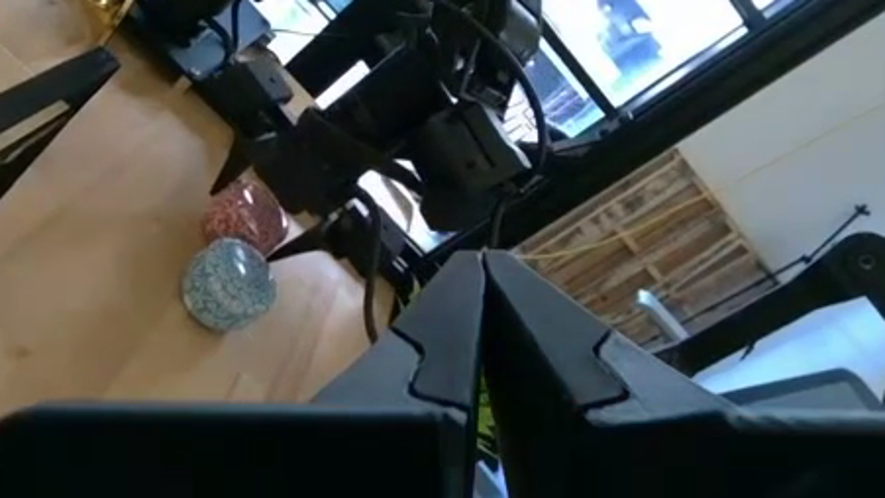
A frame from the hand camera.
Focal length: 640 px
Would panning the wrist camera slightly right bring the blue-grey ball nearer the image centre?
No.
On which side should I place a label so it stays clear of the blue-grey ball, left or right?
Right.
